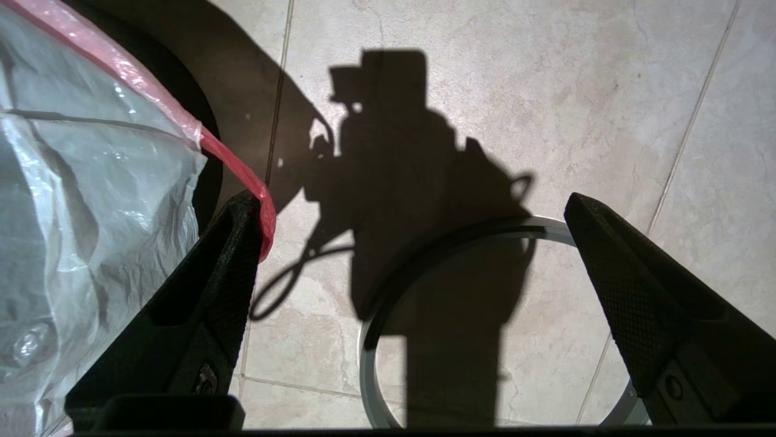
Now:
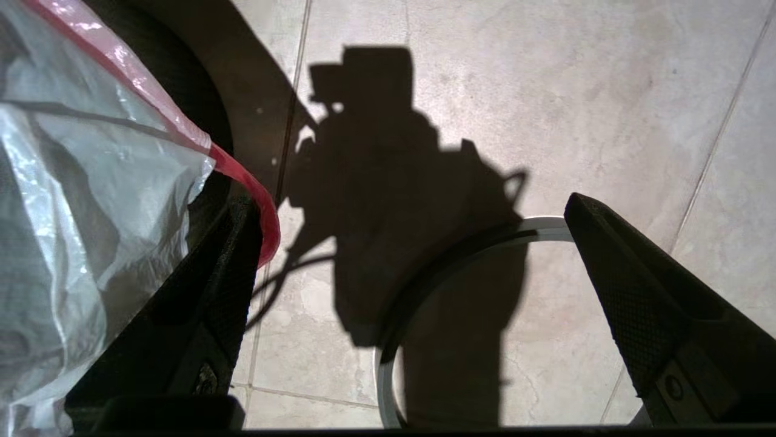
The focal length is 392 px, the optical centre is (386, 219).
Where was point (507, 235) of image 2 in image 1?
[481, 233]
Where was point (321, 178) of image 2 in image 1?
[304, 180]
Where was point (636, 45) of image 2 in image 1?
[600, 51]
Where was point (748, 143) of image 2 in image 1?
[714, 143]
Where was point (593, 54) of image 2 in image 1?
[559, 60]
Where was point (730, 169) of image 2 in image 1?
[698, 168]
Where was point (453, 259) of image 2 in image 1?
[430, 256]
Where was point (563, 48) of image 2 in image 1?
[530, 55]
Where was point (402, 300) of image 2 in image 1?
[383, 295]
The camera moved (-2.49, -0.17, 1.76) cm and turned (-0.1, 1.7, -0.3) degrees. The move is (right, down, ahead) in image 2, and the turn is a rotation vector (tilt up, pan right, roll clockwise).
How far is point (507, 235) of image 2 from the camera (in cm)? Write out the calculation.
In image 1: (481, 233)
Lens distortion: small
Corrected for the turn = (481, 233) rotated by (0.1, -1.7, 0.3) degrees = (469, 233)
Parallax in x = 469 - 507 = -38 px
Pixels from centre = 469 - 386 = 83 px
Depth = (focal length * move right - pixels from centre * move ahead) / parallax = (392 * (-2.49) - 83 * 1.76) / (-38) = (-976.08 - 146.08) / (-38) = -1122.16 / (-38) = 29.5 cm
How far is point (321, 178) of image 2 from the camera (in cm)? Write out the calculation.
In image 1: (304, 180)
Lens distortion: small
Corrected for the turn = (304, 180) rotated by (0.1, -1.7, 0.3) degrees = (292, 179)
Parallax in x = 292 - 321 = -29 px
Pixels from centre = 292 - 386 = -94 px
Depth = (focal length * move right - pixels from centre * move ahead) / parallax = (392 * (-2.49) - (-94) * 1.76) / (-29) = (-976.08 - (-165.44)) / (-29) = -810.64 / (-29) = 28.0 cm
